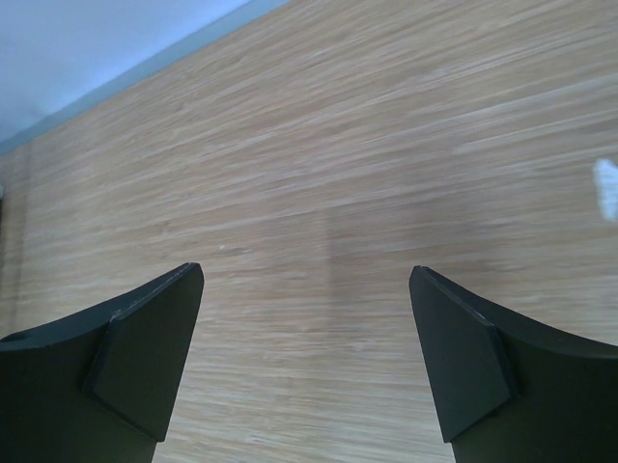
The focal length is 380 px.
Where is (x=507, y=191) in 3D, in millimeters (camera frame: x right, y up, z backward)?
(102, 20, -194)

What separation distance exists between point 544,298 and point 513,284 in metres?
0.01

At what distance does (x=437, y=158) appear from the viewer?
21.5 centimetres

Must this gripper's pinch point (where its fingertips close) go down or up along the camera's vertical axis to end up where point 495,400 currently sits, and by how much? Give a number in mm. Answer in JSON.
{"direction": "down", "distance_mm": 19}

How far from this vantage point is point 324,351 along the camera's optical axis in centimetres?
23.3

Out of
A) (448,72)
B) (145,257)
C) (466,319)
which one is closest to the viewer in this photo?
(466,319)

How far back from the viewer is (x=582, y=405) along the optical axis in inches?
2.24

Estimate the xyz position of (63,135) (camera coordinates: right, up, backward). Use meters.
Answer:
(-0.301, 0.116, -0.456)

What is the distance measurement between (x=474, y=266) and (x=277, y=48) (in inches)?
8.60

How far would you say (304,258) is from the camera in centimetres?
25.1

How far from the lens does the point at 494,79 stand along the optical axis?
0.674ft

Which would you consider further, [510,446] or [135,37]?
[135,37]

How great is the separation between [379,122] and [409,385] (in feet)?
0.51

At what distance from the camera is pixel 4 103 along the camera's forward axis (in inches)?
18.04

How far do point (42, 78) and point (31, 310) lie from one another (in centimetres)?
26.2

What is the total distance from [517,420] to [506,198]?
14.4 centimetres

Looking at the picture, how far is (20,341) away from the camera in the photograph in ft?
0.23

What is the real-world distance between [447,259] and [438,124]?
78 mm

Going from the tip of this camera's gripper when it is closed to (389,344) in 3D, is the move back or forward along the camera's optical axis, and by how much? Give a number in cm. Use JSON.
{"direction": "forward", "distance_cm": 6.4}

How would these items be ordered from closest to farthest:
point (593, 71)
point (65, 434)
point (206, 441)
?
point (65, 434), point (593, 71), point (206, 441)

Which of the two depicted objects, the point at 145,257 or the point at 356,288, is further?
the point at 145,257

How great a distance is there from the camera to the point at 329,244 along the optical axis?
9.56 inches

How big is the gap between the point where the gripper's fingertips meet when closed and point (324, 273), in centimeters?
9.4

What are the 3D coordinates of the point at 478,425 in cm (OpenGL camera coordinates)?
(4.1, -4.7, -9.1)

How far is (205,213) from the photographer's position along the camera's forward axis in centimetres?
30.7

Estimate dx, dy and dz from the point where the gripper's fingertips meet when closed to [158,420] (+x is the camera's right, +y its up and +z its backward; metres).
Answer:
(-0.042, -0.038, 0.038)

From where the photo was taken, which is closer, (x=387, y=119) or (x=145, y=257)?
(x=387, y=119)
